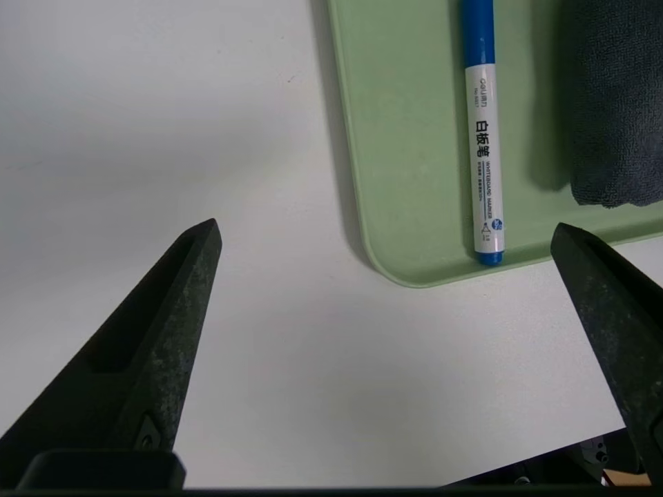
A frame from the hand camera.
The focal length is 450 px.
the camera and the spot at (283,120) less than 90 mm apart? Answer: no
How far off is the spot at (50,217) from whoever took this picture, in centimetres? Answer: approx. 21.4 cm
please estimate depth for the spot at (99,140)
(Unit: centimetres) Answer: approx. 21.3 cm
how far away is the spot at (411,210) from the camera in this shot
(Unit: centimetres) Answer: approx. 24.5 cm
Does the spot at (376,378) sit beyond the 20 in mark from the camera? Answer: no
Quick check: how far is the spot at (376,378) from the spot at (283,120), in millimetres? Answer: approx. 154 mm
